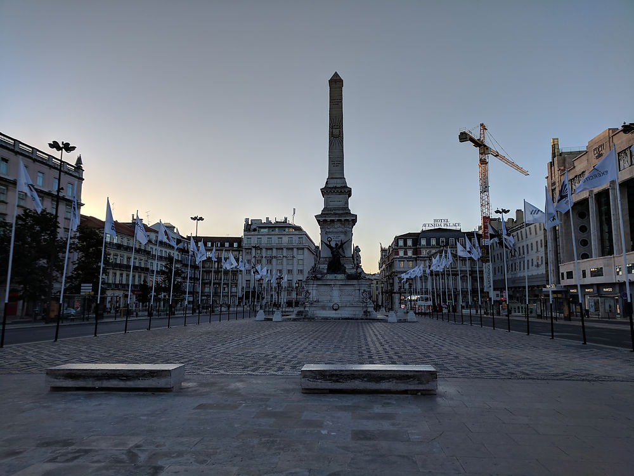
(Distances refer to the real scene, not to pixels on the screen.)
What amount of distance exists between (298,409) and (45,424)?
3.68 m

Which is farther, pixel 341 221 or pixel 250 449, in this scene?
pixel 341 221

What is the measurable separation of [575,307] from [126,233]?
2712 inches

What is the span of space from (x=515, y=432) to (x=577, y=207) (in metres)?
64.9

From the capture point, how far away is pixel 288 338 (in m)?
21.1

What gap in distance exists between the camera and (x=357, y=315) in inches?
1629

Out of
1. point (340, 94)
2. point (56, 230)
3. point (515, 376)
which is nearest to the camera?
point (515, 376)

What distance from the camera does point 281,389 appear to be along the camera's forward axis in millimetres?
8523

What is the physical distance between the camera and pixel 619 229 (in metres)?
48.2

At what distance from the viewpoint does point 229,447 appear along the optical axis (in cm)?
511

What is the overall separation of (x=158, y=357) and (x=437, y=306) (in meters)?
56.6

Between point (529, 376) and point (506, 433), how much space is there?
17.2 feet

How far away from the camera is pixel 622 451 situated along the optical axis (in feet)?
16.4

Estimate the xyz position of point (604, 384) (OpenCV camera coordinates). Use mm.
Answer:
(6343, 3224, 9383)

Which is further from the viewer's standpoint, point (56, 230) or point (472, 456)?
point (56, 230)

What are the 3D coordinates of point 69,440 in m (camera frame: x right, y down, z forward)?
(-3.14, 2.57, 5.39)

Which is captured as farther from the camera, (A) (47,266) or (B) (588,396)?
(A) (47,266)

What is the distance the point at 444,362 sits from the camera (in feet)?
41.9

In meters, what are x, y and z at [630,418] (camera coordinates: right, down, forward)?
(4.76, 2.74, 6.46)

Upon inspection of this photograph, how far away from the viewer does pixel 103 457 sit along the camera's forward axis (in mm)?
4801

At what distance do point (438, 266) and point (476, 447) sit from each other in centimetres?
4991

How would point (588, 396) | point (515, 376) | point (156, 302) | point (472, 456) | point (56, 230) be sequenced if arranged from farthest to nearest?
point (156, 302), point (56, 230), point (515, 376), point (588, 396), point (472, 456)

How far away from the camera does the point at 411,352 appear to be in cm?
1532
